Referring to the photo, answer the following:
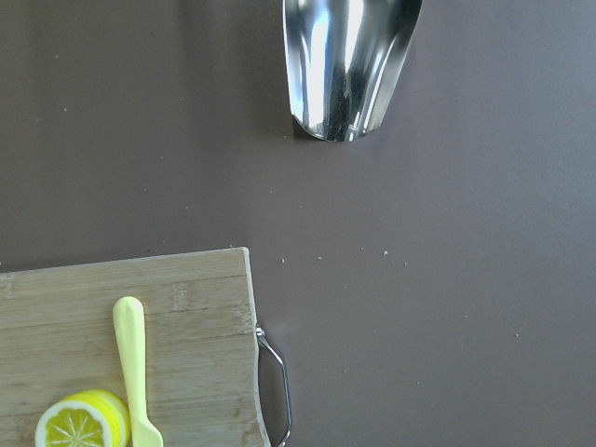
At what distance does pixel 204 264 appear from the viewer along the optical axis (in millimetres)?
327

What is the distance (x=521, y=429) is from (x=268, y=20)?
382 mm

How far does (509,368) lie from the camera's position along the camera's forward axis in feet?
1.119

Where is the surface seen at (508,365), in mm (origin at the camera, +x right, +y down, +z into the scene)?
(166, 114, 341)

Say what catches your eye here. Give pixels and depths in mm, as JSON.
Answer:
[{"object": "metal scoop", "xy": [349, 65], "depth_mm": 320}]

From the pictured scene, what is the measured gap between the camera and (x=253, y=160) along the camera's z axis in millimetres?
341

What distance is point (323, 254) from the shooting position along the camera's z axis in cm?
34.2

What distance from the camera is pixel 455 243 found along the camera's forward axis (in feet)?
1.114

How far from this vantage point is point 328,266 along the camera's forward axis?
1.121 ft

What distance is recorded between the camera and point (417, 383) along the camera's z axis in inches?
13.51

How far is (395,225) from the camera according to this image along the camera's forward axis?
340 mm

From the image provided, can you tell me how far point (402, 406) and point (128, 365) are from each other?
214mm

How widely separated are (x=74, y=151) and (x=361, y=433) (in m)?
0.322

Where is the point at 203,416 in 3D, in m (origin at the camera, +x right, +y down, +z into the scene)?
(-0.073, 0.149, 0.329)

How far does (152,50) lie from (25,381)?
27.5 centimetres
